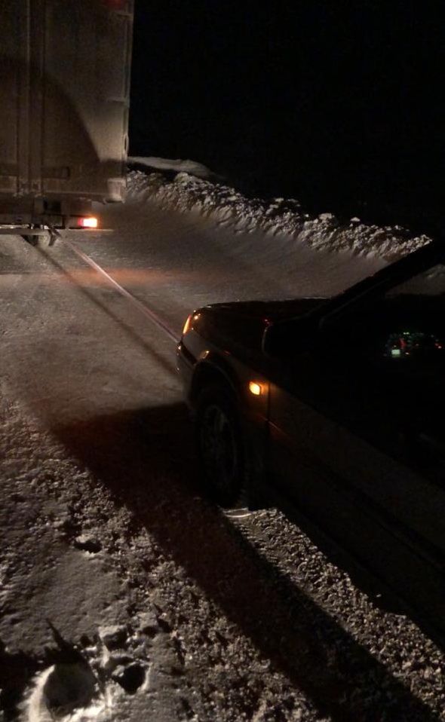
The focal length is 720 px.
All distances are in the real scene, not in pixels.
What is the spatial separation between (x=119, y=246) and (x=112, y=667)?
11270mm

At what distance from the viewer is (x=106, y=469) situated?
4.73 meters

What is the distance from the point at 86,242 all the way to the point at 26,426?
28.9 feet

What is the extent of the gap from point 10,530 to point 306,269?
28.8ft

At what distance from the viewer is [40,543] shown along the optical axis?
151 inches

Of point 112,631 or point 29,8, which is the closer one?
point 112,631

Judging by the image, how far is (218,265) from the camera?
12.4m

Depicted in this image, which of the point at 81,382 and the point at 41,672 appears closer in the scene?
the point at 41,672

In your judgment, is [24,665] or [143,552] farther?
[143,552]

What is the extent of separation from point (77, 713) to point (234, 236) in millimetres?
12200

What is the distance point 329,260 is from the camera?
1216 cm

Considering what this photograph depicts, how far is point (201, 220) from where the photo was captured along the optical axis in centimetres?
1570

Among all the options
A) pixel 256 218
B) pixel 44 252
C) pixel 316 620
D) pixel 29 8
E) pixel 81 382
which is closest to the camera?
pixel 316 620

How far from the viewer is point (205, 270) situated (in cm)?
1198

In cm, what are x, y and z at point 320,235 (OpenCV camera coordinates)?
(175, -225, 1298)

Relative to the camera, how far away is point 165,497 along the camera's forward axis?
4434 millimetres

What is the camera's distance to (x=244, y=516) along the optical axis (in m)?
4.31

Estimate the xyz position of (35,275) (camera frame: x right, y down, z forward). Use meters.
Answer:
(-2.68, -1.22, 10.35)

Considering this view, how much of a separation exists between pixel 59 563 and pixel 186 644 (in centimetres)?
85

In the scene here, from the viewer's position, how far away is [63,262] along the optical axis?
37.2 feet

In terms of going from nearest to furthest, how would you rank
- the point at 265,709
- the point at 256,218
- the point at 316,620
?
the point at 265,709
the point at 316,620
the point at 256,218

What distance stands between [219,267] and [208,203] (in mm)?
4123

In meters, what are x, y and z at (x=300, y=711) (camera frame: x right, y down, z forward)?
(0.31, 1.41, 2.90)
